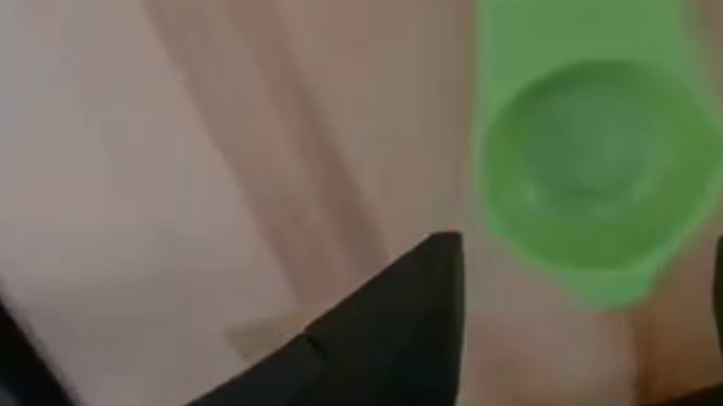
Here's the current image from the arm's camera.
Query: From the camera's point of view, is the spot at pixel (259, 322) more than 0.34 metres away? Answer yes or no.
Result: no
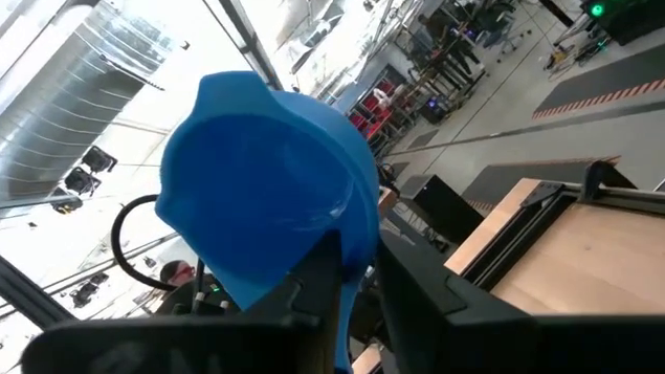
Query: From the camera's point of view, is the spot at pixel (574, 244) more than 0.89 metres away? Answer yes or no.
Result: no
